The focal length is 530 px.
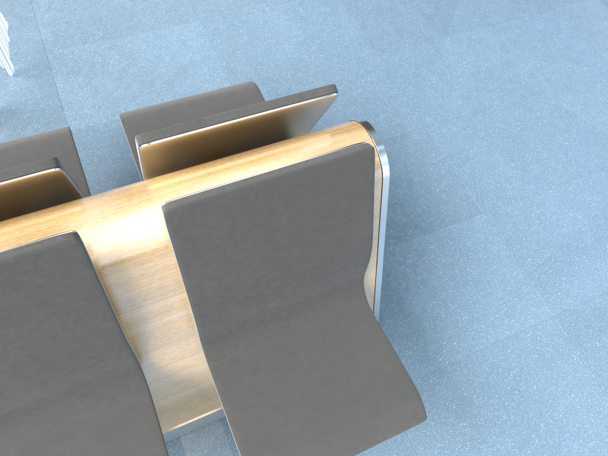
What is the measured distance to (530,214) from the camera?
2244 millimetres

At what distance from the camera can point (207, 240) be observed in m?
1.14

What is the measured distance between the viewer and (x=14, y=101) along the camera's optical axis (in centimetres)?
227

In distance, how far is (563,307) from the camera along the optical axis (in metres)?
2.04

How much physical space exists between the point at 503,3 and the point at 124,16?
2040mm

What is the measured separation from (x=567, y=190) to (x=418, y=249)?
782mm

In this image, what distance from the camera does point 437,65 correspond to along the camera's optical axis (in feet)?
8.66

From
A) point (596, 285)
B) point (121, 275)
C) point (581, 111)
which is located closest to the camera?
point (121, 275)

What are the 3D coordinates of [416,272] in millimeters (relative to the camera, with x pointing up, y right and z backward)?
(-175, 438, -2051)

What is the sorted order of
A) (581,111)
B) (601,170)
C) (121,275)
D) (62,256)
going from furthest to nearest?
(581,111) > (601,170) > (121,275) > (62,256)

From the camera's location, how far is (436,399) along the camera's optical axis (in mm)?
1819

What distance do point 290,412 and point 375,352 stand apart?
0.29 m

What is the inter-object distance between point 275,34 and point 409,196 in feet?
3.61

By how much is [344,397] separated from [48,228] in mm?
835

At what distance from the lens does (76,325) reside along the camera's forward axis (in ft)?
3.70

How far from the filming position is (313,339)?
1484 millimetres

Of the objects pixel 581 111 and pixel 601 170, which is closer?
pixel 601 170

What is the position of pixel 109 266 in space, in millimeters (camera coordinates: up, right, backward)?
(-84, -428, -1159)

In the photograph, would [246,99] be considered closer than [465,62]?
Yes

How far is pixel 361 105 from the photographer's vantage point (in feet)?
8.06

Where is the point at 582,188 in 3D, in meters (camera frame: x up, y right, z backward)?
(0.18, 1.24, -2.34)

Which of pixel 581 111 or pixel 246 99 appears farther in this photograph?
pixel 581 111

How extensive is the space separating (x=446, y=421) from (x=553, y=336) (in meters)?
0.55
